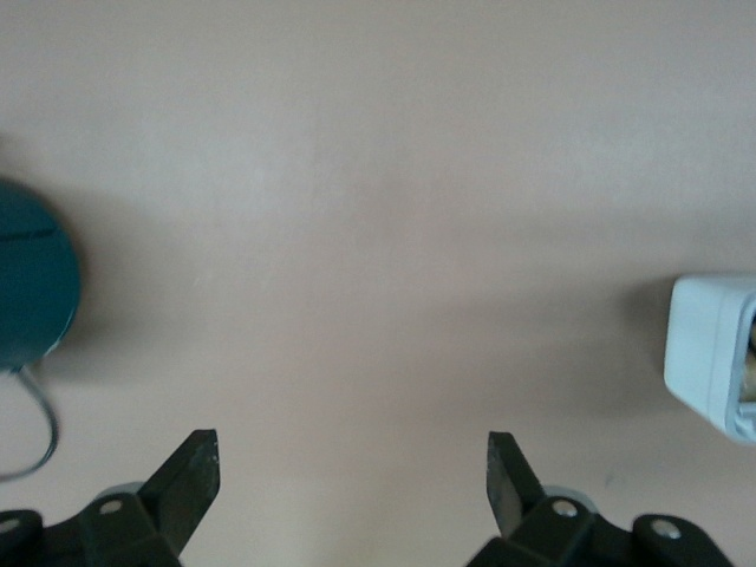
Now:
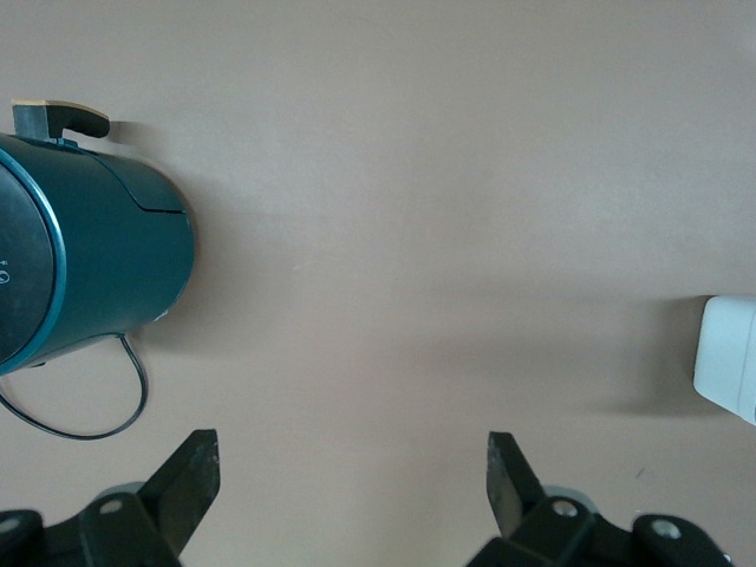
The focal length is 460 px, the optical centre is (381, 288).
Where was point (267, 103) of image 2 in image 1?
[139, 95]
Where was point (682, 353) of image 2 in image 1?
[649, 344]
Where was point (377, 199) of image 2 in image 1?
[278, 195]
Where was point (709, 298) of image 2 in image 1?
[676, 278]
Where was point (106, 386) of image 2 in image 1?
[12, 425]
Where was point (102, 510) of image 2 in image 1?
on the gripper
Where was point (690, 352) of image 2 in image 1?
[659, 342]
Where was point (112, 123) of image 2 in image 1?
out of view
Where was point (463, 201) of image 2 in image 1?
[377, 189]
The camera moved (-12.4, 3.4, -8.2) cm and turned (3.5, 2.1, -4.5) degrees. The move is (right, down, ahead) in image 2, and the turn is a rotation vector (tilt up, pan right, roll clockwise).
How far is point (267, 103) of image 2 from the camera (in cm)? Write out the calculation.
Same point in image 1: (139, 95)
Lens distortion: small
Without the rotation = (139, 95) rotated by (-3.5, -2.1, 4.5) degrees = (138, 105)
Parallax in x = 138 - 267 = -129 px
Pixels from centre = 138 - 381 = -243 px
Depth = (focal length × move right - pixels from centre × move ahead) / parallax = (460 × (-12.4) - (-243) × (-8.2)) / (-129) = (-5704 - 1992.6) / (-129) = -7696.6 / (-129) = 59.7 cm
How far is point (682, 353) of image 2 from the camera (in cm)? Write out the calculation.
Same point in image 1: (649, 344)
Lens distortion: small
Without the rotation = (649, 344) rotated by (-3.5, -2.1, 4.5) degrees = (623, 391)
Parallax in x = 623 - 682 = -59 px
Pixels from centre = 623 - 381 = 242 px
Depth = (focal length × move right - pixels from centre × move ahead) / parallax = (460 × (-12.4) - 242 × (-8.2)) / (-59) = (-5704 - (-1984.4)) / (-59) = -3719.6 / (-59) = 63.0 cm
